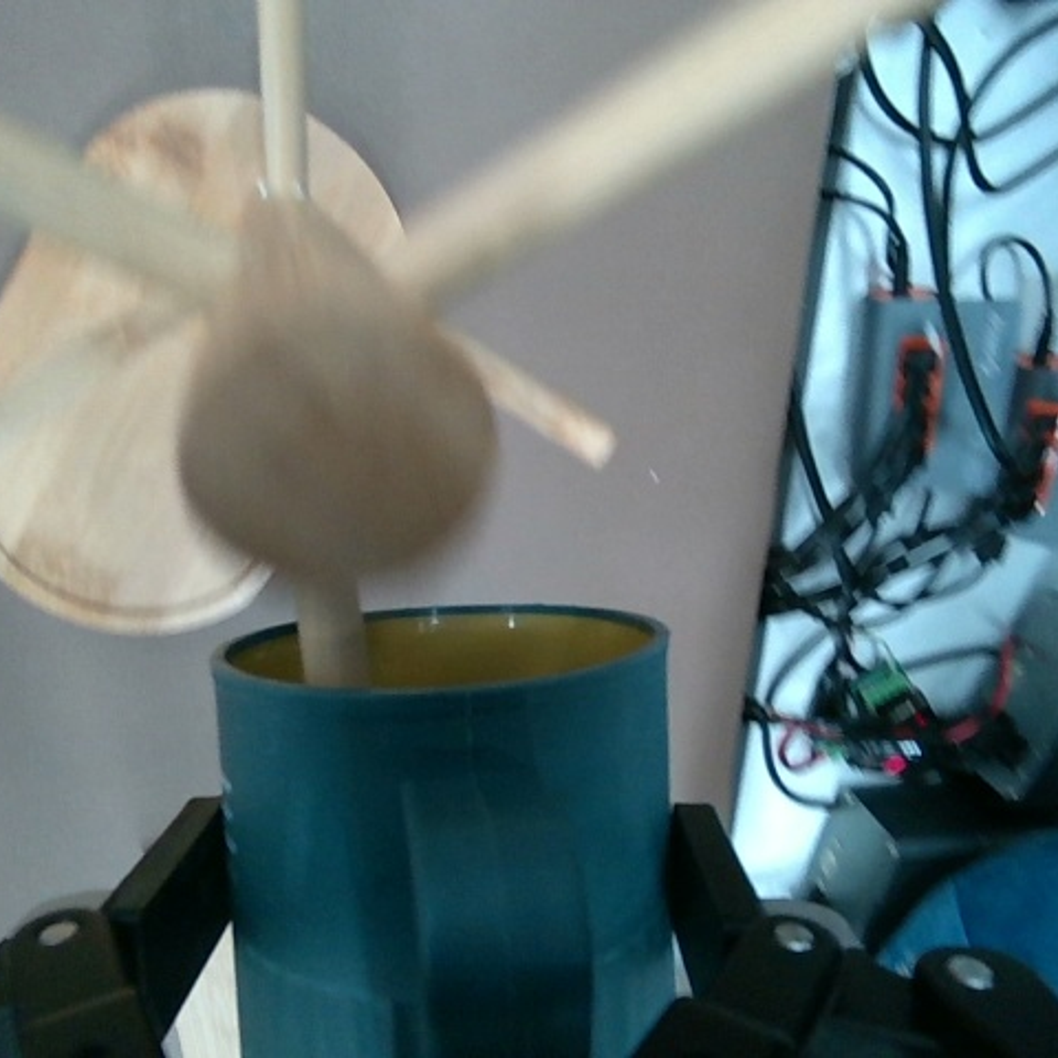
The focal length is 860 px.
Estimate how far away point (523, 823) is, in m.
0.108
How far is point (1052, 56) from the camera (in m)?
0.383
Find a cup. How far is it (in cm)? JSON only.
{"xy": [446, 827], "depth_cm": 10.6}
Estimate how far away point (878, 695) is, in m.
0.502
